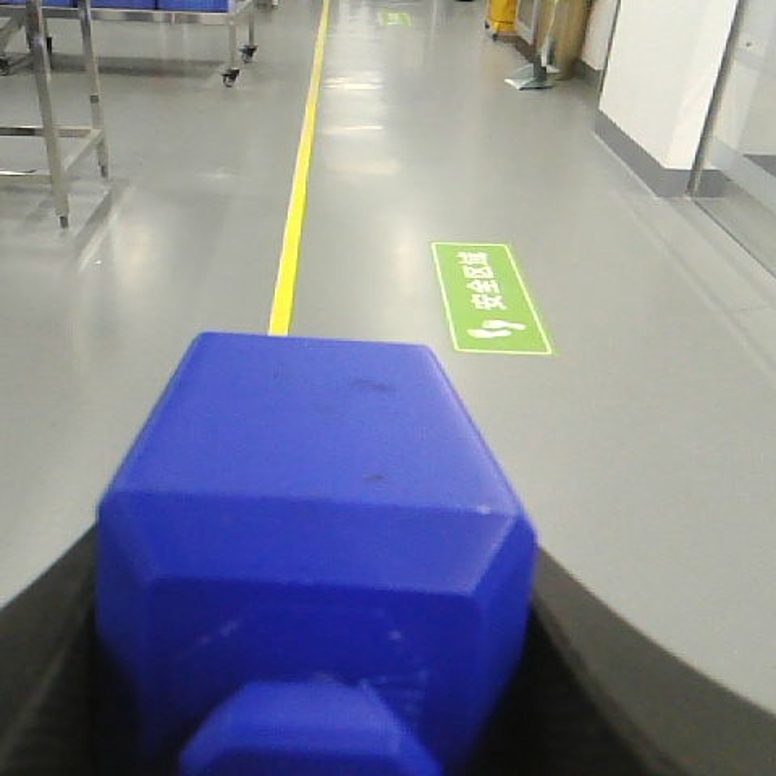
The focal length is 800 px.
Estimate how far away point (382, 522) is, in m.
0.084
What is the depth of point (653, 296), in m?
2.502
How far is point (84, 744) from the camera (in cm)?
8.4
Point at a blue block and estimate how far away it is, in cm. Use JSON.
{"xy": [312, 516], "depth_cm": 8.5}
